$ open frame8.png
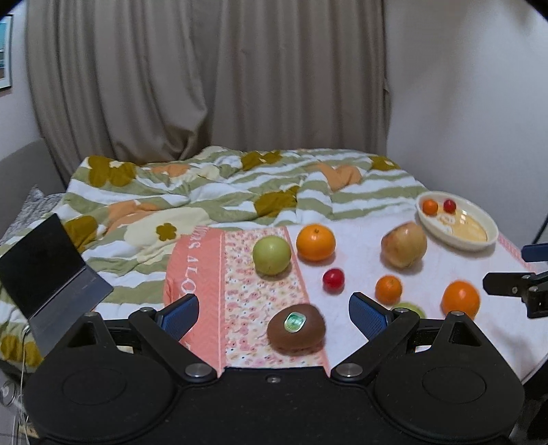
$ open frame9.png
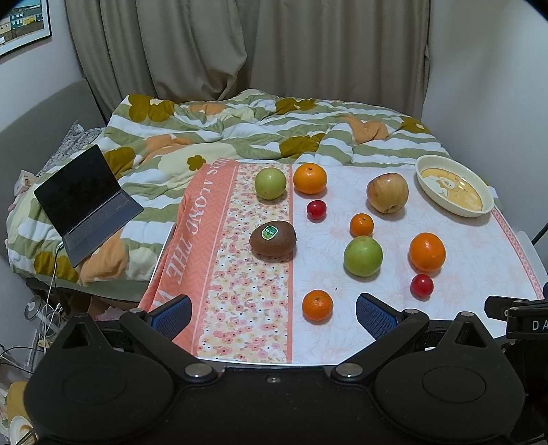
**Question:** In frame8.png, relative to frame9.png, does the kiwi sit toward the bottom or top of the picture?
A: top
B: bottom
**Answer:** B

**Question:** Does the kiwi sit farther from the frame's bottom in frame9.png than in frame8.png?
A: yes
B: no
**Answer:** A

